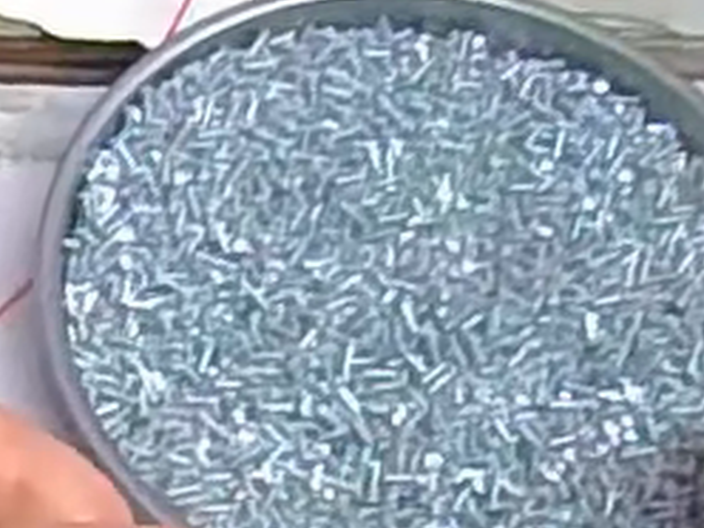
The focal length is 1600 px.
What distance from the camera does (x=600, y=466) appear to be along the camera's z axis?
0.282 metres

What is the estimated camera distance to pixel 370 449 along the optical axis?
28.4 centimetres

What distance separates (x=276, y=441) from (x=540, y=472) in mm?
46

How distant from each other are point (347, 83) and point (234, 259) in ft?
0.157

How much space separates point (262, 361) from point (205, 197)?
3.4 centimetres

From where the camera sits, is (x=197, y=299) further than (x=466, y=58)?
No

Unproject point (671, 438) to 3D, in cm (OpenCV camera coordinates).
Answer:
(5.5, 3.0, 28.4)

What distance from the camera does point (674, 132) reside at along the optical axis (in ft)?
1.058

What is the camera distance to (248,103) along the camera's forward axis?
1.032ft

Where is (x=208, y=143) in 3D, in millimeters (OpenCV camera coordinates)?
(-27, -23, 307)

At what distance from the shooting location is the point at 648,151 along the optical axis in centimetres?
32.1

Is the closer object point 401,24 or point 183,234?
point 183,234

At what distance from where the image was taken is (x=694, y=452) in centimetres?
28.1

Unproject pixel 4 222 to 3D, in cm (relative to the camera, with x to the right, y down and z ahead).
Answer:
(-6.8, -0.8, 31.1)

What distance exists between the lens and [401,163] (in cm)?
31.8

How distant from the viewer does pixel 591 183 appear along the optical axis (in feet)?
1.040

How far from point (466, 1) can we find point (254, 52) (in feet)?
0.149

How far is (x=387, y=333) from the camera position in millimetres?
296

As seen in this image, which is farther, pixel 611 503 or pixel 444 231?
pixel 444 231
